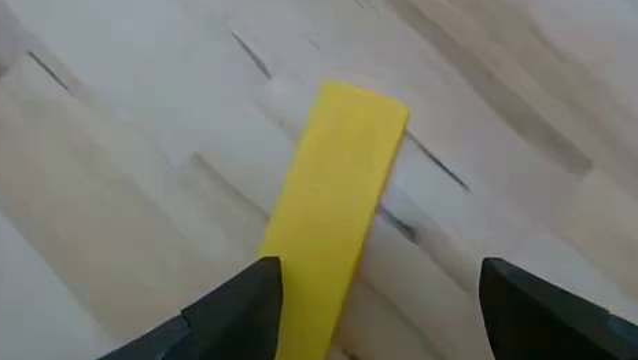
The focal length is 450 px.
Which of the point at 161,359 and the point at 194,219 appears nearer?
the point at 161,359

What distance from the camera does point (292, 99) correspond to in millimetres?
127

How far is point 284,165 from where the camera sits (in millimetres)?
124

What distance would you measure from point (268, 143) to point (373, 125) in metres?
0.030

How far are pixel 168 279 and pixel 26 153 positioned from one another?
55 mm

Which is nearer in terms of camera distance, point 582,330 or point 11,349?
point 582,330

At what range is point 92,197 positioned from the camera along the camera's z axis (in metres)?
0.126

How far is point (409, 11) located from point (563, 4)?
44 mm

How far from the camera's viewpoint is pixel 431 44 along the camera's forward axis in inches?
5.01

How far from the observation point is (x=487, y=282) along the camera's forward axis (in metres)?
0.098

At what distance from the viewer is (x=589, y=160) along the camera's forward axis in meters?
0.119

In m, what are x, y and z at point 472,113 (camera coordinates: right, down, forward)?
(0.043, -0.019, 0.123)

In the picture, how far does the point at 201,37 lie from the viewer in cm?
13.2

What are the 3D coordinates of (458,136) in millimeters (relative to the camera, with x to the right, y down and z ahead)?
(39, -12, 123)

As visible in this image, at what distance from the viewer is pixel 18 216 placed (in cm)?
12.7

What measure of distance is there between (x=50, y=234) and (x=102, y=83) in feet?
0.148

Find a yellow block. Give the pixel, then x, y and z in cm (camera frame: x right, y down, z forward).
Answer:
[331, 224], at (0.3, 1.2, 11.8)

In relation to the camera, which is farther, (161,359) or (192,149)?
(192,149)
